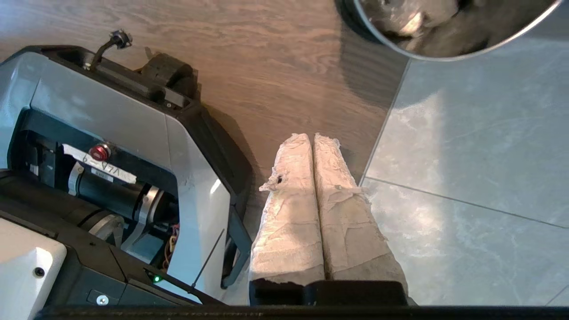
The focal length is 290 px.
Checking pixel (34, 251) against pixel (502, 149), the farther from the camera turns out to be pixel (502, 149).
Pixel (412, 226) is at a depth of 74.6 cm.
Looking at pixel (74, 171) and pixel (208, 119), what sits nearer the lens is pixel (208, 119).
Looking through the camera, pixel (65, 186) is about 60.7 cm away.
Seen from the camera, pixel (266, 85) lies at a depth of 62.8 cm.
